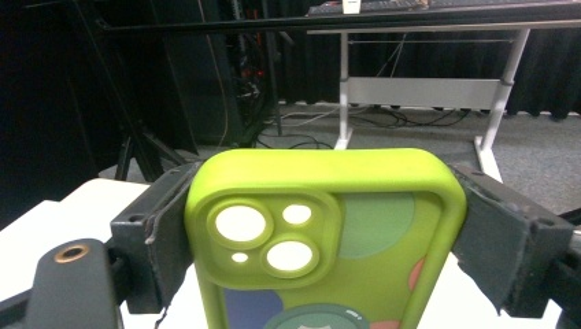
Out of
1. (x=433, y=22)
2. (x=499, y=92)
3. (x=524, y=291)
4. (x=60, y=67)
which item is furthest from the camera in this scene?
(x=499, y=92)

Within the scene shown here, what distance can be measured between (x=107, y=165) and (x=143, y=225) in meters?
1.664

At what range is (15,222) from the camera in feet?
1.647

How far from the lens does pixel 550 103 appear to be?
1.802 m

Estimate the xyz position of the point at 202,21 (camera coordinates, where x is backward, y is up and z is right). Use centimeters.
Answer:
(-124.2, 59.6, -36.8)

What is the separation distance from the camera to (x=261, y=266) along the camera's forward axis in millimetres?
81

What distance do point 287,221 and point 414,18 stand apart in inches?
36.41

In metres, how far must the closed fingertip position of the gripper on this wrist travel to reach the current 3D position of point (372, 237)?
0.036

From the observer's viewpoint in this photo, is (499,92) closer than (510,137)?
Yes

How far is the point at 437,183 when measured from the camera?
7.4 centimetres

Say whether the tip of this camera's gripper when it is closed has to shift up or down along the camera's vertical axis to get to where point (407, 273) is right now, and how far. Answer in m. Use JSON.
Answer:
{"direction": "down", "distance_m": 0.026}

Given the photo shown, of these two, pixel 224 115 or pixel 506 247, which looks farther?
pixel 224 115

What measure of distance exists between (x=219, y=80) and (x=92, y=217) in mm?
1012

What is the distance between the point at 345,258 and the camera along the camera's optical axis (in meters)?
0.085

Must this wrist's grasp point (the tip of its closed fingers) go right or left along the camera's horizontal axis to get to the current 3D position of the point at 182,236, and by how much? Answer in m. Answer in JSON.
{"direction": "left", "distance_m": 0.037}

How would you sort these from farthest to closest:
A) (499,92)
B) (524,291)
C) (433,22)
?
1. (499,92)
2. (433,22)
3. (524,291)

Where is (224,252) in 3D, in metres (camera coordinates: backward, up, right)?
(-0.081, -0.024, -0.018)

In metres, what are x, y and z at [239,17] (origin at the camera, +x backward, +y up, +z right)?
(-1.878, 0.927, -0.322)

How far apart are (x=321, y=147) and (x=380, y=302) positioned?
1.731 metres

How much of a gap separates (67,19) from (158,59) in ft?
1.161

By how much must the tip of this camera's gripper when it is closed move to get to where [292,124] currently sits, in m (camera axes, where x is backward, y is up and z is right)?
(-1.951, 0.280, 0.009)

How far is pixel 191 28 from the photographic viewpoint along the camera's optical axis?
42.29 inches

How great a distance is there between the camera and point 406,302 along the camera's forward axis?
0.306 feet

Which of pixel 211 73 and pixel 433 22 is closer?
pixel 433 22

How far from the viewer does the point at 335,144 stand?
182.1cm

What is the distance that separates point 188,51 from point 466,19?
42.60 inches

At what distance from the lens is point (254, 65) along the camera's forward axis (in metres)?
2.000
